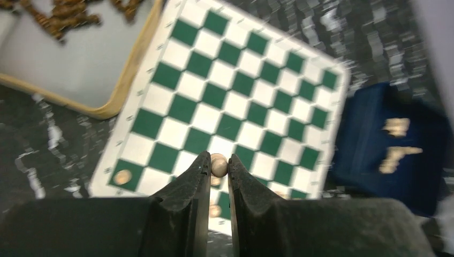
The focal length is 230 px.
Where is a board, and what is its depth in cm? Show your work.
Location: (235, 80)
Endpoints: (132, 87), (326, 170)
Span in the image = sqrt((326 - 132)^2 + (170 - 87)^2) = 211 px
Real span: about 33.3 cm
Distance = focal length * real span / span in the image = 230 * 33.3 / 211 = 36.3 cm
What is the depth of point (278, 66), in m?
0.382
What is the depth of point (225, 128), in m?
0.348
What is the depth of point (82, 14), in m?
0.296
